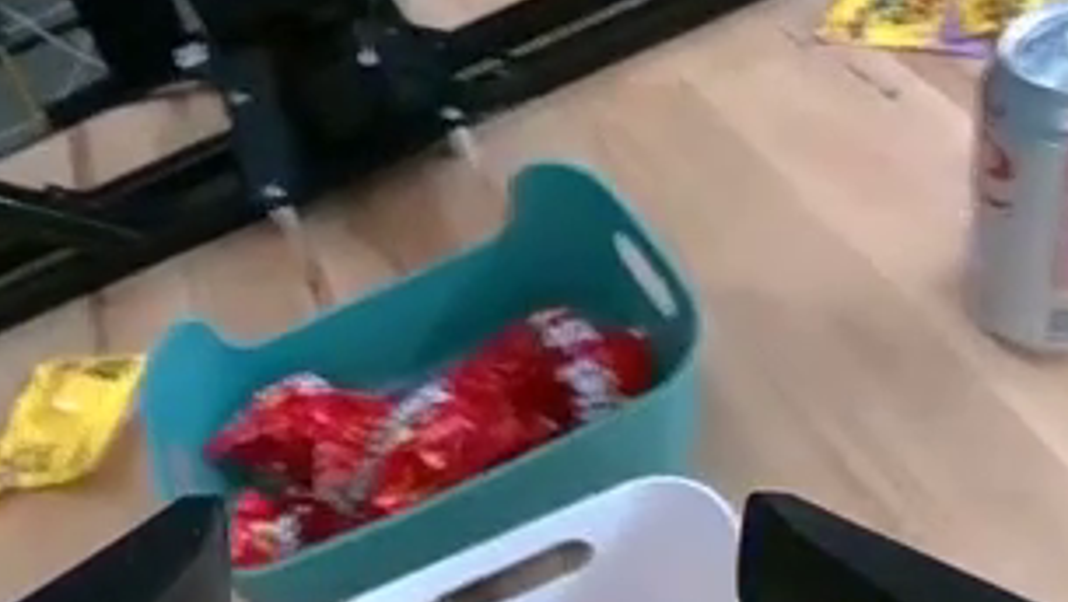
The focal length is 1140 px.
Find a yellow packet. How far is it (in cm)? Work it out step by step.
Position in the image: (71, 411)
Edge pixels: (21, 489), (103, 359)
Size in the image = √((103 − 21)² + (489 − 359)²) = 154 px
Real size ≈ 7.9 cm
Depth = focal length × real size / size in the image = 1140 × 7.9 / 154 = 58.5 cm
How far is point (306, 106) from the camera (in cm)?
61.6
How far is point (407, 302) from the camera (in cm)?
50.3
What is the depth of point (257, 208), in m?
0.638
